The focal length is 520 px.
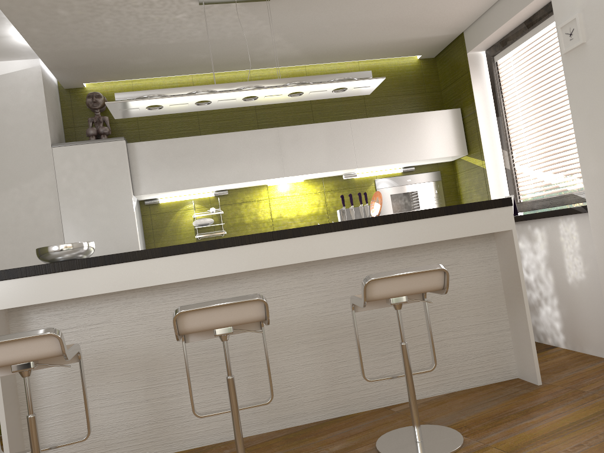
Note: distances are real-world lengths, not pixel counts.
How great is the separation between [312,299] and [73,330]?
134 cm

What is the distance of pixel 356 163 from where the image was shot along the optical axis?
4555 mm

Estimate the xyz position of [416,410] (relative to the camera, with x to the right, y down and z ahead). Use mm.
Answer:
(550, 889, 2522)

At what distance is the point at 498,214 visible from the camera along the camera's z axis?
3.14 meters

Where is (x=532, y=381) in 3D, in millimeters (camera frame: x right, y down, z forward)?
(1395, 938, 3168)

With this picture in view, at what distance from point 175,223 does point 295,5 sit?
2.07m

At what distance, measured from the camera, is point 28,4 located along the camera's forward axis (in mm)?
3060

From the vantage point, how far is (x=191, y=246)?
2796 mm

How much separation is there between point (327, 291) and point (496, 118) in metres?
2.47

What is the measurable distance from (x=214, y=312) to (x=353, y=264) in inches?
46.7

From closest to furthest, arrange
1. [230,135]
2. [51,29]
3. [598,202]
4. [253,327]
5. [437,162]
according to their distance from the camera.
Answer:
1. [253,327]
2. [598,202]
3. [51,29]
4. [230,135]
5. [437,162]

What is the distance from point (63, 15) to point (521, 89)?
11.0 metres

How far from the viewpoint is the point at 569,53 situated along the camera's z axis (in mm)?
3228

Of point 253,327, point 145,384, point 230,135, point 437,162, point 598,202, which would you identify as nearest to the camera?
point 253,327

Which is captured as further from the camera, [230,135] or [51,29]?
[230,135]

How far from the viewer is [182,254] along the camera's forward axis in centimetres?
279

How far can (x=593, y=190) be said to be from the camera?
3191mm

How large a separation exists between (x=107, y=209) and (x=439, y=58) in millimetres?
3357

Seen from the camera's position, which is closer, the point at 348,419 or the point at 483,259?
the point at 348,419

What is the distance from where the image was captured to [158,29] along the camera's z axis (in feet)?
11.9

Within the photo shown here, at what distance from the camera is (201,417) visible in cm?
250

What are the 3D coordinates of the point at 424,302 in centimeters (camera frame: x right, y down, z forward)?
(64, 40, 273)

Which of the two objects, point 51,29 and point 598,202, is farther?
point 51,29
